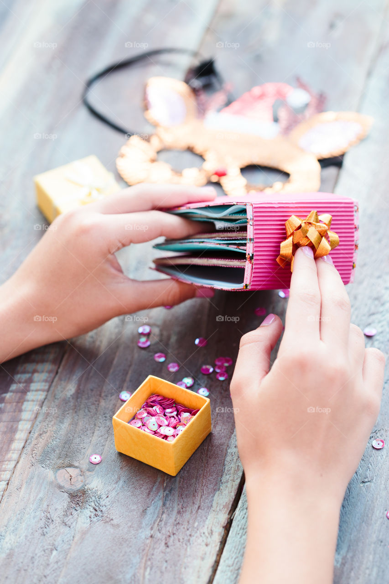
- distance from camera to the gold ribbon bow (centimeters)? Leave out the unit.
= 46.7
- What's the depth to the pink gift box located at 267,240 (centimeters)? Leave out the unit.
= 47.8
- Can you see whether the animal mask ear located at 330,132 or the yellow gift box located at 153,442 is farther from the camera?
= animal mask ear
- Estimate depth: the reindeer mask located at 241,137. (Unit: centimeters) Leave out the unit.
= 67.2
- Which is further into the scene, the surface at 68,32 or the surface at 219,146?
= surface at 68,32
- Which is at less depth: the surface at 75,259 or the surface at 281,497?
= surface at 281,497
